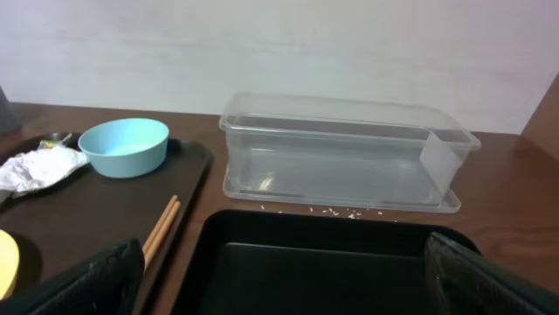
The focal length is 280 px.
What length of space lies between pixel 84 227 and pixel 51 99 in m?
0.455

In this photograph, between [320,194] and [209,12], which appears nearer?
[320,194]

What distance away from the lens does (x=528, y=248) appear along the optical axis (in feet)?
1.096

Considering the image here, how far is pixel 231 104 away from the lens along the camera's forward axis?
393mm

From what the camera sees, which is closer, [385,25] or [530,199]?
[530,199]

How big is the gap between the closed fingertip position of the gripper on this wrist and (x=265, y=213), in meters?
0.207

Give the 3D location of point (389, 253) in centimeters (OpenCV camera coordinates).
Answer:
(12.4, 10.6, 30.9)

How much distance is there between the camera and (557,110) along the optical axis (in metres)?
0.559

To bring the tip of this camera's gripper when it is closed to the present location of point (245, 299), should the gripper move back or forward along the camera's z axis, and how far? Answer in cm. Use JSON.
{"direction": "forward", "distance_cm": 16.2}

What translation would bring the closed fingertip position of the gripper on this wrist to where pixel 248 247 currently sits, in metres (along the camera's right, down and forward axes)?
(-0.031, 0.064, 0.213)

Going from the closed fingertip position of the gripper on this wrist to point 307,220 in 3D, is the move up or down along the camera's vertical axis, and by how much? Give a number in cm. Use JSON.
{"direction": "down", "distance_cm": 3.3}

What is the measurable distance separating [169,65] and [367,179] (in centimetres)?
44.0

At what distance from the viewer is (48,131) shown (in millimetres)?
512

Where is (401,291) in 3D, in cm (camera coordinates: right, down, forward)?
(12.1, 13.1, 27.3)

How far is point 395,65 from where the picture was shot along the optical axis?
55.8cm

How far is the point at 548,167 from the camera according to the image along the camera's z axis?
20.04 inches

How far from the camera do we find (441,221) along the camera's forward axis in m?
0.366

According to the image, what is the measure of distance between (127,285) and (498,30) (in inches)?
27.05

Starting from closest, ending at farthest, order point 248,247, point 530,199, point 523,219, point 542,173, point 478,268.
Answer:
point 478,268 < point 248,247 < point 523,219 < point 530,199 < point 542,173

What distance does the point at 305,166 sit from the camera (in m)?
0.449

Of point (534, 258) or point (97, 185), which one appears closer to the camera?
point (534, 258)

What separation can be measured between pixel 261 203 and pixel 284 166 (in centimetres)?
9.1

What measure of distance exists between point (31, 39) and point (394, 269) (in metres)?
0.744

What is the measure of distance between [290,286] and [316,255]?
4.7cm

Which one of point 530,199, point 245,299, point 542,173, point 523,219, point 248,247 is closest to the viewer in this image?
point 245,299

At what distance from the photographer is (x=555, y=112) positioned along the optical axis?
0.560m

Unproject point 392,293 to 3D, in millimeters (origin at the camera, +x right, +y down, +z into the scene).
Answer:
(111, 132, 271)
